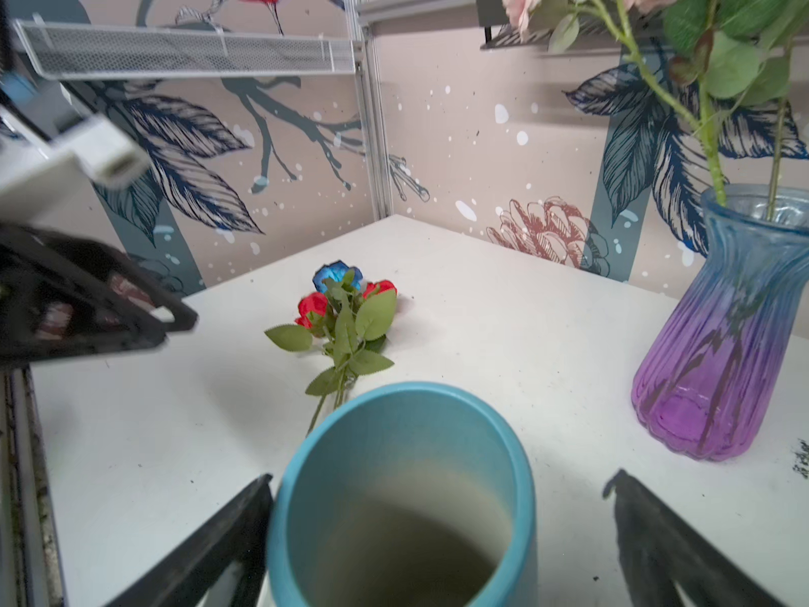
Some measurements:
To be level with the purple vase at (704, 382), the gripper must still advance 16.8 centimeters.
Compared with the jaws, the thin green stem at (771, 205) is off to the right.
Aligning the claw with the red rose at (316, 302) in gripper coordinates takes 17.7 centimeters to the left and 13.4 centimeters down.
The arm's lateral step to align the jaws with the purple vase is 22.7 centimeters to the right.
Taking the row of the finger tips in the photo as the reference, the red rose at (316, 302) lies above it.
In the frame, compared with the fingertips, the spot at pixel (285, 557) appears lower.
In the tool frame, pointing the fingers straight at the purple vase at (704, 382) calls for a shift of 22.7 centimeters to the right and 10.5 centimeters down.
